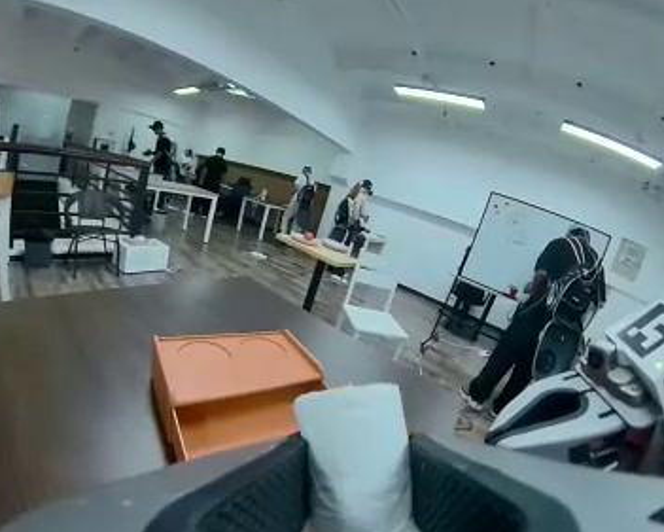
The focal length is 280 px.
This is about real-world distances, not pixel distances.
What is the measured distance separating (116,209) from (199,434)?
2.89m

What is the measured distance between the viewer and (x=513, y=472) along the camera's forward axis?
0.06m

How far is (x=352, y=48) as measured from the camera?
148.76 inches

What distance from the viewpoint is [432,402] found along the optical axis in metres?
0.60

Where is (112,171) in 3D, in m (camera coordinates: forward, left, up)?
(3.352, 2.979, 1.344)

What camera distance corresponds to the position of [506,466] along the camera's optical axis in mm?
59

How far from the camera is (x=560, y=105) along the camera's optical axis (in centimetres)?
292.8

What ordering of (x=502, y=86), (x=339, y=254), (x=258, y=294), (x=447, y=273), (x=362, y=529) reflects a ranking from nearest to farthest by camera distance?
(x=362, y=529) → (x=258, y=294) → (x=339, y=254) → (x=502, y=86) → (x=447, y=273)

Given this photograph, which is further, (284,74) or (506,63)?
(284,74)

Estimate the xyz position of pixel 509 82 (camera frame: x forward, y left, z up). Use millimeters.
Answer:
(3102, -2294, 2505)

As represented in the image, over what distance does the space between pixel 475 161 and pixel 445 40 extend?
2038 mm

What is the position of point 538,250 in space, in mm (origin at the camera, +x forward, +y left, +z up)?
(2393, -1988, 187)

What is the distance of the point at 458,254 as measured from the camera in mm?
4633

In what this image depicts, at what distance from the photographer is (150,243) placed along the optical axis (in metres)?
2.56

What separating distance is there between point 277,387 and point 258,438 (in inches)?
3.19

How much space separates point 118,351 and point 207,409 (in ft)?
0.75

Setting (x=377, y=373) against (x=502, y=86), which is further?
(x=502, y=86)

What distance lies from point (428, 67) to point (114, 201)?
13.888 ft

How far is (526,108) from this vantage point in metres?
3.41

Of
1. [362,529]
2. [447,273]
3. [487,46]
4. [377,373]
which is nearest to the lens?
[362,529]

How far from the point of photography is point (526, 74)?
110.92 inches

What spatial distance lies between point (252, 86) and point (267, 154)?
9.797 feet

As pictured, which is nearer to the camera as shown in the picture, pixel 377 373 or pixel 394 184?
pixel 377 373
